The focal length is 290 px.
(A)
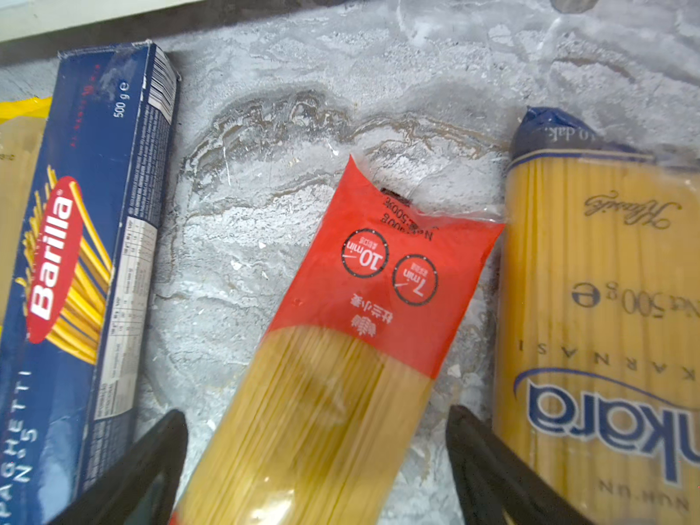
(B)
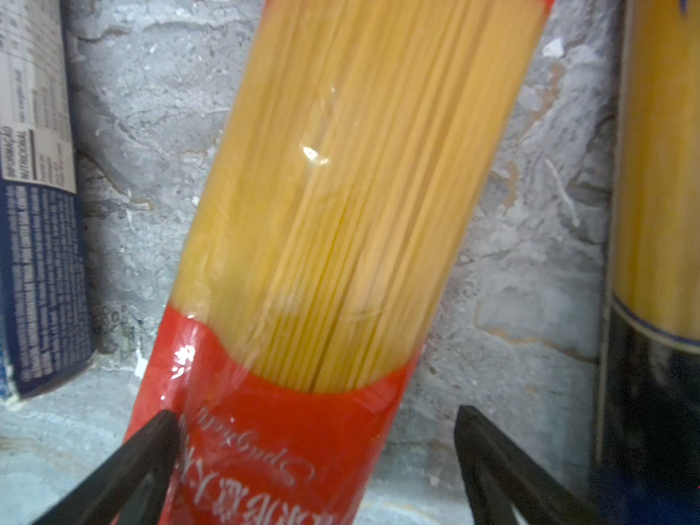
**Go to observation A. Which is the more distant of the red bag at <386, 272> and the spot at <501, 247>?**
the spot at <501, 247>

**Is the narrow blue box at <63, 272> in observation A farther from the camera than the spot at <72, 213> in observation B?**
yes

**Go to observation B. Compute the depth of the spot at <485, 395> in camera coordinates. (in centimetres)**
11.0 centimeters

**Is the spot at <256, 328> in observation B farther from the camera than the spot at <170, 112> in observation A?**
no

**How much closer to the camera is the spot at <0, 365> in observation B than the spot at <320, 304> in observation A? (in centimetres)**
5.9 centimeters

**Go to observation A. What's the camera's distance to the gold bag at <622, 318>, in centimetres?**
13.2 centimeters

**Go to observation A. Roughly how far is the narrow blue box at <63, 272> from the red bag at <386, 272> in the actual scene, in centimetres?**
16.0 centimeters

